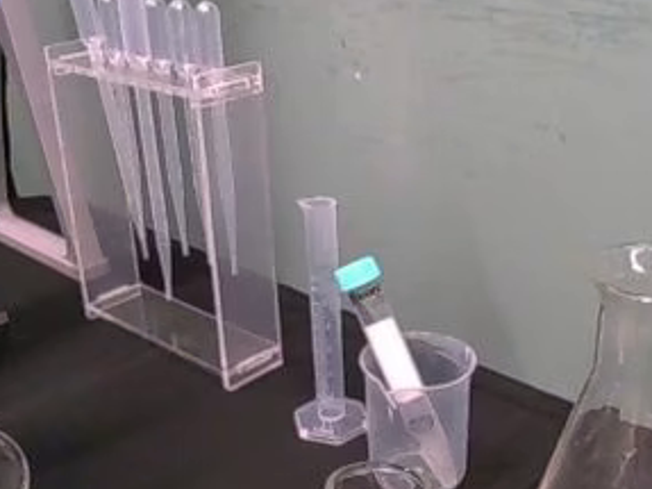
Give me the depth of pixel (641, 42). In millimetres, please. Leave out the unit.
701
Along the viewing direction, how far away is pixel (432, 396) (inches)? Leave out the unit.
16.4
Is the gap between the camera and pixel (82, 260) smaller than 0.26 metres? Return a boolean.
False
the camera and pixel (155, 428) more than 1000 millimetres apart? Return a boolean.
False
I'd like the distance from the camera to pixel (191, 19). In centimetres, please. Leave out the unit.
50.1
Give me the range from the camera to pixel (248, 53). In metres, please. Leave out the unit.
1.074
